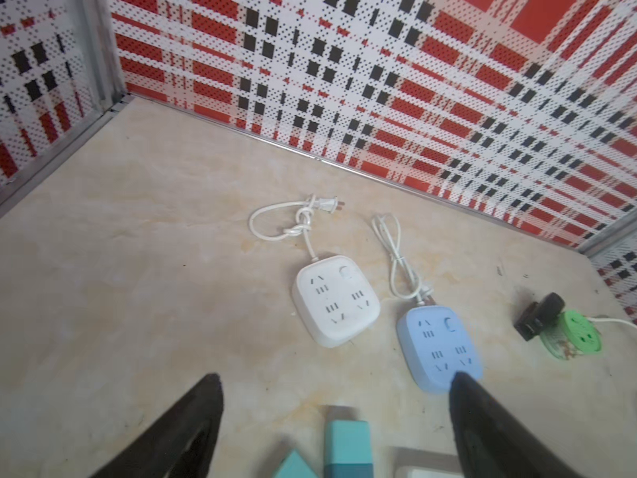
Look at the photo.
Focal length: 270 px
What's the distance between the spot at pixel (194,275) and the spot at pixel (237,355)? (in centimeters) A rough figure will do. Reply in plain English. Measured point to point, the spot at pixel (194,275) and the spot at pixel (237,355) are 10 centimeters apart.
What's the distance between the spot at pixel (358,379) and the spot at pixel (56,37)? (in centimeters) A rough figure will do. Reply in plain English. Measured point to point, the spot at pixel (358,379) and the spot at pixel (56,37) are 60 centimeters apart.
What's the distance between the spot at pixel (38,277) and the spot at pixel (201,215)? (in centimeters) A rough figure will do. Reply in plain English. Measured point to point, the spot at pixel (38,277) and the spot at pixel (201,215) are 17 centimeters apart.
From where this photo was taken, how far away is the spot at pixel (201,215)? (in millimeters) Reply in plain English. The camera is separated from the spot at pixel (201,215) by 387 millimeters.
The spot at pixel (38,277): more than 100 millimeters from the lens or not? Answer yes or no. Yes.
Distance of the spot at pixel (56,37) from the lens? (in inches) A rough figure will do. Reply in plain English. Along the camera's viewing axis, the spot at pixel (56,37) is 16 inches out.
